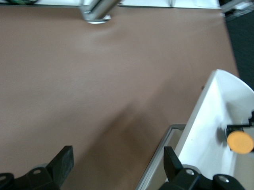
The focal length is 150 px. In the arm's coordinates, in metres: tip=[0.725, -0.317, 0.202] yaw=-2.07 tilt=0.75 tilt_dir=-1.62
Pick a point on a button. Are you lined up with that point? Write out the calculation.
Button: at (240, 141)
Spot straight below the gripper: (59, 143)
Offset right in the image ≈ 0.281 m
Offset up in the image ≈ -0.002 m
Image right, in the arm's axes = (cos(yaw), sin(yaw)) = (cos(-2.07), sin(-2.07)) = (-0.479, -0.878)
Image up, in the arm's axes = (-sin(yaw), cos(yaw)) = (0.878, -0.479)
Move = offset right × image right + offset up × image up = 0.281 × (-0.479, -0.878) + (-0.002) × (0.878, -0.479) = (-0.136, -0.246) m
Goal = tip + move = (0.725, -0.317) + (-0.136, -0.246) = (0.589, -0.563) m
Distance to move = √((-0.136)² + (-0.246)²) = 0.281 m
Lined up (within 0.02 m)? 0.281 ≥ 0.02, so no
